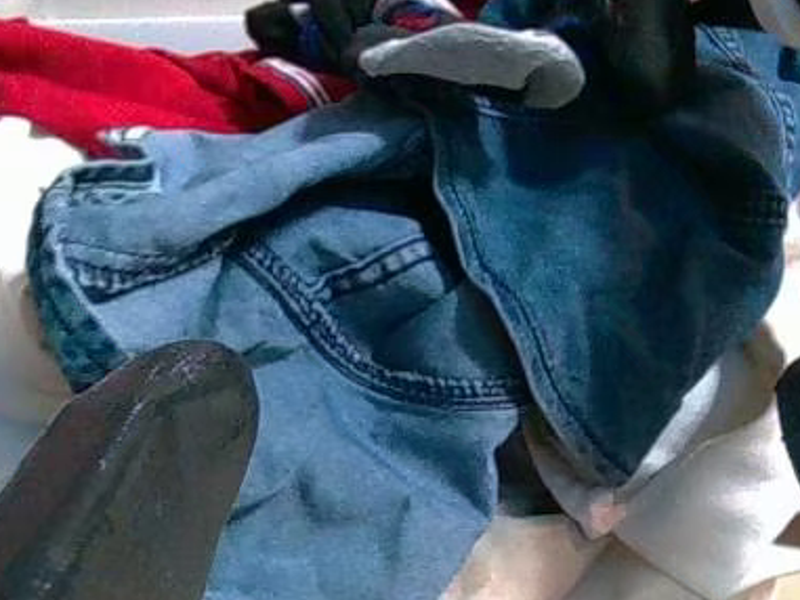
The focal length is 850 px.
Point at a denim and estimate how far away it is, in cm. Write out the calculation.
Pixel: (429, 259)
Edge pixels: (311, 114), (628, 475)
Span in the image = √((628 - 311)² + (475 - 114)²) = 480 px
Actual span ≈ 15.9 cm
Distance from the camera = focal length · actual span / span in the image = 850 · 15.9 / 480 = 28.2 cm
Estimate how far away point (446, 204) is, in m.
0.274
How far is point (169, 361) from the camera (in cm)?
8.6
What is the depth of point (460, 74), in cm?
27.0
